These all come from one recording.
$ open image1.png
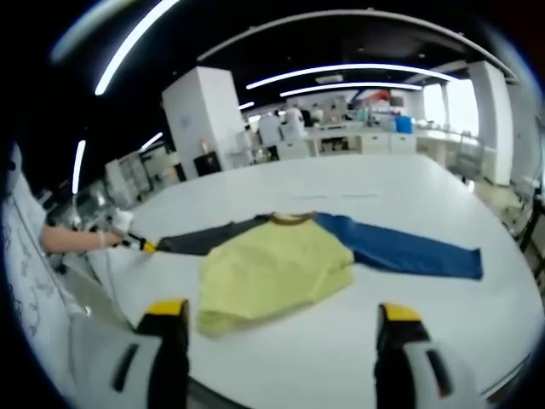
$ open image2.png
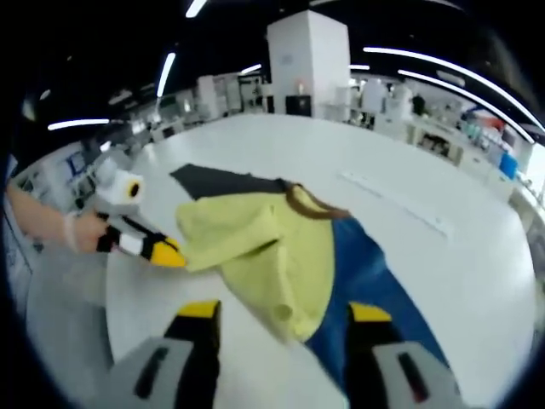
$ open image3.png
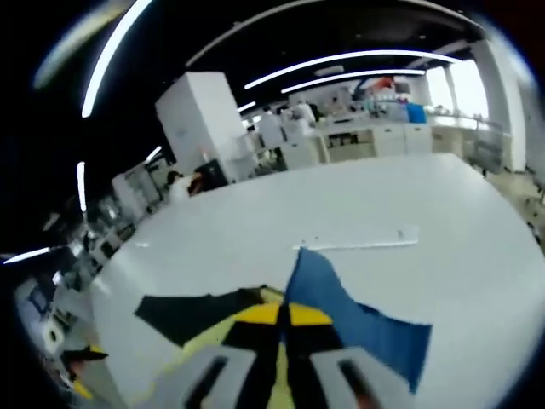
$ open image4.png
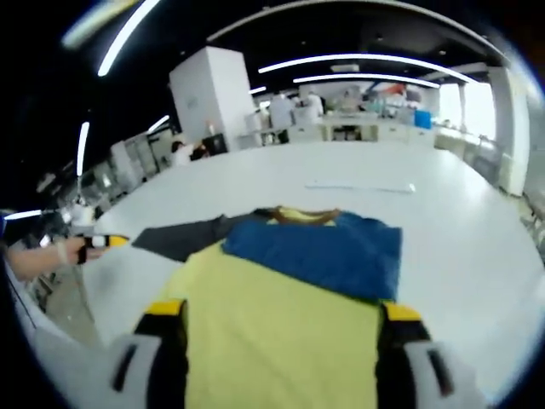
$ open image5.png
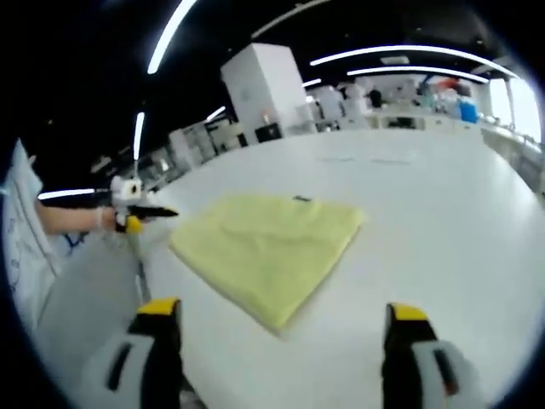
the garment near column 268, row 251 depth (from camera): 24.7cm.
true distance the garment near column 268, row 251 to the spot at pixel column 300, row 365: 15.8cm.
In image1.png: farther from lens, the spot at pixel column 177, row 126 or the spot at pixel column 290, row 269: The spot at pixel column 177, row 126.
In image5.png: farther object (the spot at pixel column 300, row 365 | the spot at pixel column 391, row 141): The spot at pixel column 391, row 141.
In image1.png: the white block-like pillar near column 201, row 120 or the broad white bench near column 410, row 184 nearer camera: The broad white bench.
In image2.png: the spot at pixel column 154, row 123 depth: 390.9cm.
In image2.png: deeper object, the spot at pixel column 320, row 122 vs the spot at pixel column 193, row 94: The spot at pixel column 193, row 94.
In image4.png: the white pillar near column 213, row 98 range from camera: 213.7cm.
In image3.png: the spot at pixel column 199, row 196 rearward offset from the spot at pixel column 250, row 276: 85.6cm.
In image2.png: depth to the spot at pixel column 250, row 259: 23.5cm.
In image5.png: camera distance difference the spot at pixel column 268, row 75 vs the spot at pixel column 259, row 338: 209.9cm.
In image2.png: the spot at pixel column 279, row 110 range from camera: 280.6cm.
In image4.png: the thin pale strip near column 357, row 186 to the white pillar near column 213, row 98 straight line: 274.8cm.
